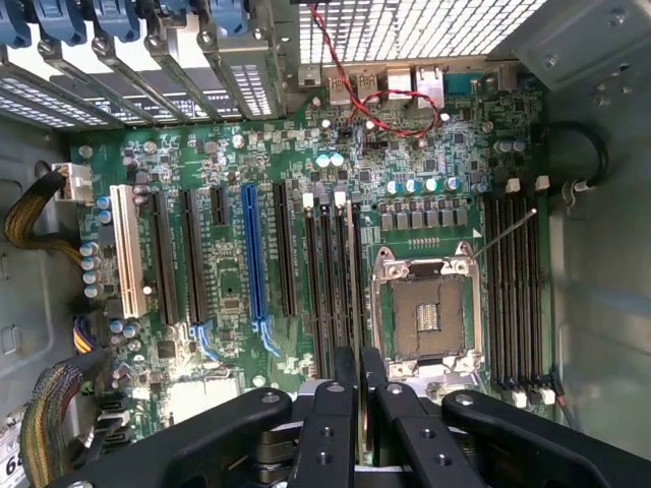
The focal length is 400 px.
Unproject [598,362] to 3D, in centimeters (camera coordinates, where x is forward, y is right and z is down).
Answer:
(24.7, 17.1, 7.1)

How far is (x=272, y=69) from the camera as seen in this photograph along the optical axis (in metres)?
0.184

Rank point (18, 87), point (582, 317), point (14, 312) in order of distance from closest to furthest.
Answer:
point (18, 87) → point (14, 312) → point (582, 317)

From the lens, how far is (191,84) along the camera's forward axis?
0.197 meters

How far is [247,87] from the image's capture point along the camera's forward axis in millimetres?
203

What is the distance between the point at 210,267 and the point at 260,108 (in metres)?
0.111

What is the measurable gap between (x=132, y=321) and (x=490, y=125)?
282 millimetres

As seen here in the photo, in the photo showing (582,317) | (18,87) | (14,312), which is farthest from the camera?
(582,317)

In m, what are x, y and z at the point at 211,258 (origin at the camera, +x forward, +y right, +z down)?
(0.274, -0.078, 0.007)

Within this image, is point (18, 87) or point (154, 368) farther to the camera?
point (154, 368)

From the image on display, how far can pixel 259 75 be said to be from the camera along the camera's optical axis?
18.8 centimetres

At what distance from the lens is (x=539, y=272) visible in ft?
0.933

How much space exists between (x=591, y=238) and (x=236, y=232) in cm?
22.9

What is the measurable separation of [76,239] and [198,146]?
0.337 ft

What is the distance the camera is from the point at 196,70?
0.589ft

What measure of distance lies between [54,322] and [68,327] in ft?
0.045

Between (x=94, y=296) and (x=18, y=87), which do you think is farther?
(x=94, y=296)

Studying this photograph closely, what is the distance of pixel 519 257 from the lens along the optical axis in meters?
0.282

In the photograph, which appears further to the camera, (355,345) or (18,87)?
(355,345)

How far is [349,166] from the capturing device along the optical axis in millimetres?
274

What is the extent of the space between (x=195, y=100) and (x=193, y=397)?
0.194 meters

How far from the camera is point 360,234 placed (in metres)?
0.273

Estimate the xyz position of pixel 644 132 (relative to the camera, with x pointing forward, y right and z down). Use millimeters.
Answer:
(203, 164, -60)
